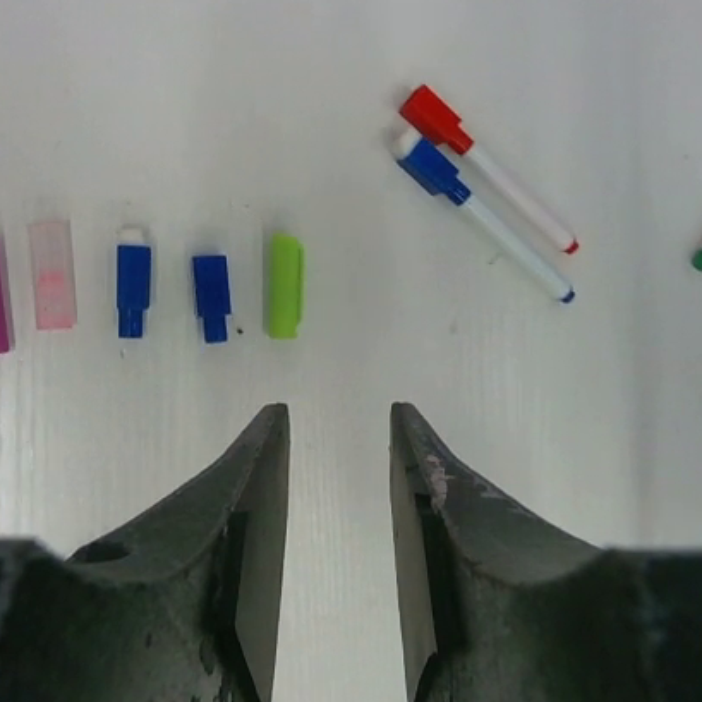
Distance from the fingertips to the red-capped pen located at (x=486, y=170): 188 mm.
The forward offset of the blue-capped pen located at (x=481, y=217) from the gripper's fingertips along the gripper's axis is 151 mm.
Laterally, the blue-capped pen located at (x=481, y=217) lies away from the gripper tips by 63 mm to the right.
